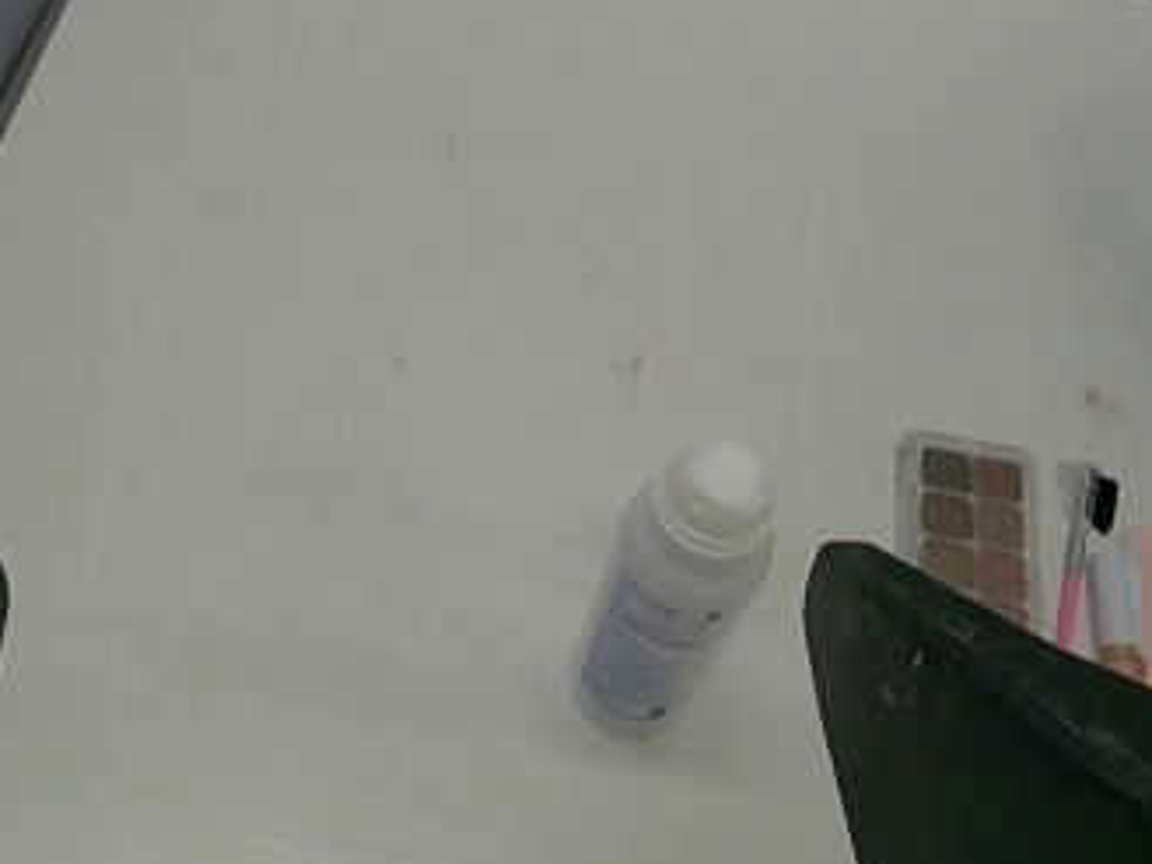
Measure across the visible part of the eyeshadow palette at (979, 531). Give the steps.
Physical size ≈ 5.4 cm
Opposite edges: (894, 527), (1034, 534)
Size in pixels = √((1034 - 894)² + (534 - 527)²) = 140 px
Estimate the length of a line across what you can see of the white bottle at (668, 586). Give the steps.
Physical size ≈ 3.7 cm
Opposite edges: (610, 567), (740, 609)
Size in pixels = √((740 - 610)² + (609 - 567)²) = 137 px
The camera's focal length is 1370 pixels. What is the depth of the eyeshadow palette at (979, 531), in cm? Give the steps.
Distance = focal length · physical size / size in pixels = 1370 · 5.4 / 140 = 52.8 cm
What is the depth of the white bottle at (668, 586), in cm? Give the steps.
Distance = focal length · physical size / size in pixels = 1370 · 3.7 / 137 = 37.0 cm
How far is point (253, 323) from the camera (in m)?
0.56
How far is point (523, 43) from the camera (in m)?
0.65
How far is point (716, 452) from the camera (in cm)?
35.7
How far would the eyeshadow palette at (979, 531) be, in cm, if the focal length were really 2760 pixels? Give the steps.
Distance = focal length · physical size / size in pixels = 2760 · 5.4 / 140 = 106.5 cm
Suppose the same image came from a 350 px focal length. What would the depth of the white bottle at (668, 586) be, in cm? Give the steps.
Distance = focal length · physical size / size in pixels = 350 · 3.7 / 137 = 9.5 cm
